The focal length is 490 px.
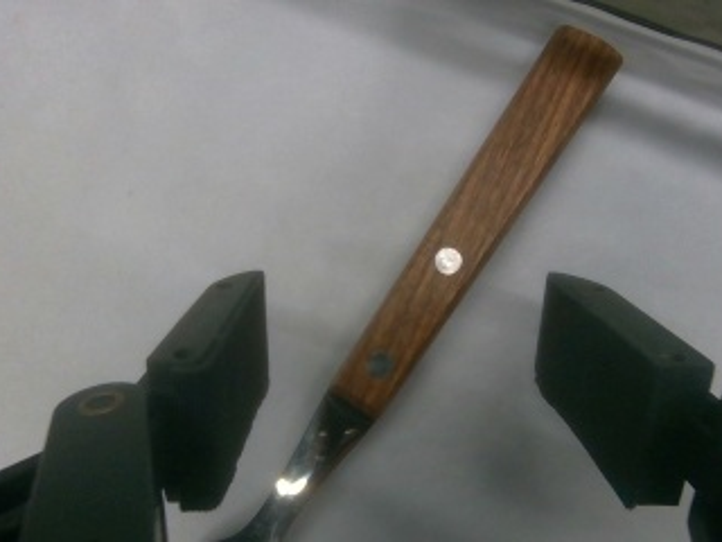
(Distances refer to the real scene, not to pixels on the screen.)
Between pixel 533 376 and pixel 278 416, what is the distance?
0.205ft

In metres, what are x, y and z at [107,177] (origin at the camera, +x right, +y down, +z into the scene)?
(-0.067, -0.025, 0.129)

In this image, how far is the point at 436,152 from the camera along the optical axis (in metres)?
0.12

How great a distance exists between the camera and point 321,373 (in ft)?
0.40

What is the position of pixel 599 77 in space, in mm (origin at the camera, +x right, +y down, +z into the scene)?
(54, -43, 110)

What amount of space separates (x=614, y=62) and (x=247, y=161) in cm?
9.0

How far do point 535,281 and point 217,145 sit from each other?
0.09 metres

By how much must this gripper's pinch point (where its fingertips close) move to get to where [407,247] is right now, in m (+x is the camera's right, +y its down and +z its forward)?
(0.003, -0.012, 0.008)

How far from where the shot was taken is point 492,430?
0.12m

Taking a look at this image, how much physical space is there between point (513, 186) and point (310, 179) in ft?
0.16

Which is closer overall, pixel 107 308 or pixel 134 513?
pixel 134 513

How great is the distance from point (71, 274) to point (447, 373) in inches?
3.98

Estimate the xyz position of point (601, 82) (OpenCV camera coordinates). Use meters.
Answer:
(0.054, -0.042, 0.110)

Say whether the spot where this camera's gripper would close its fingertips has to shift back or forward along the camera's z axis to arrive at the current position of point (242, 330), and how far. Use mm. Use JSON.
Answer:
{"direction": "back", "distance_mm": 32}

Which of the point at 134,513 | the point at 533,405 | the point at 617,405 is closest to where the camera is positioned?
the point at 134,513

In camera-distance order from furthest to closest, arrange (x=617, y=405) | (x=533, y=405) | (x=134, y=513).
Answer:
1. (x=533, y=405)
2. (x=617, y=405)
3. (x=134, y=513)

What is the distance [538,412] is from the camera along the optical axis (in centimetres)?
11.6

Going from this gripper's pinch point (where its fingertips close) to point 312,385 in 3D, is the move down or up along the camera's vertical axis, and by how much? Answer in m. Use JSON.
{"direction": "down", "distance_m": 0.022}

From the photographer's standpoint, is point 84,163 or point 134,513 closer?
point 134,513

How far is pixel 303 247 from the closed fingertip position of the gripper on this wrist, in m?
0.03

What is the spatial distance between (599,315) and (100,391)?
74 millimetres

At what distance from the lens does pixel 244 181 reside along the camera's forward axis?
0.12m

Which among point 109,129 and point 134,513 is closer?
point 134,513

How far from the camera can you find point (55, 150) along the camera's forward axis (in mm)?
131

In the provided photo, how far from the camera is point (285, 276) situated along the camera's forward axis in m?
0.12

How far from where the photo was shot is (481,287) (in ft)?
0.39

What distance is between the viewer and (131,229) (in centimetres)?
12.8
